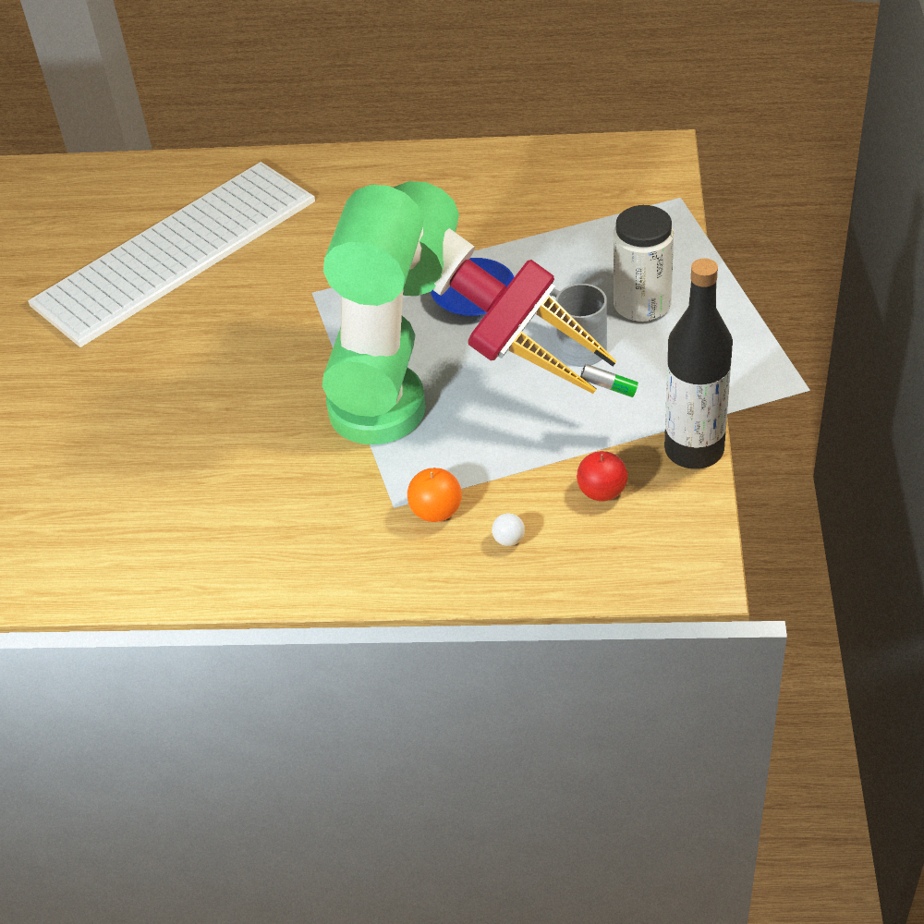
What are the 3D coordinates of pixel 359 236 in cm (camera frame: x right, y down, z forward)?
(-11.8, -26.0, 182.7)

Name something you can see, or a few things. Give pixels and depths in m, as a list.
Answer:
- bottle (698, 376): 1.878 m
- mug (587, 316): 2.071 m

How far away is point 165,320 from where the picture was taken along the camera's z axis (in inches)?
88.93

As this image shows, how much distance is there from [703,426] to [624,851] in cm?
52.5

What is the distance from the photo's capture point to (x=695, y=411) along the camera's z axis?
1.923m

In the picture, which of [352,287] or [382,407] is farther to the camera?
[382,407]

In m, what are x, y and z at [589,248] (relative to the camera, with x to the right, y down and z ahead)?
(0.186, -0.310, 2.300)

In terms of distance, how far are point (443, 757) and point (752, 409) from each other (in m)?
1.621

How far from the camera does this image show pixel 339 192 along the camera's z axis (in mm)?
2429

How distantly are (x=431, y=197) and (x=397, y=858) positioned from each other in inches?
32.23

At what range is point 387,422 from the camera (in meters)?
2.041

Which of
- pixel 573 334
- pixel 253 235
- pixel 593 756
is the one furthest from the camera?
pixel 253 235

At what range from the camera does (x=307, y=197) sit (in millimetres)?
2404

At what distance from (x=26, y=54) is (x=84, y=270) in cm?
222.4

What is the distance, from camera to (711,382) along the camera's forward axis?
74.35 inches

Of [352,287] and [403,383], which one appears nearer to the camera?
[352,287]

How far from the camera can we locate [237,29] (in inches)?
169.25

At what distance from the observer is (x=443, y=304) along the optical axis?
2219 mm
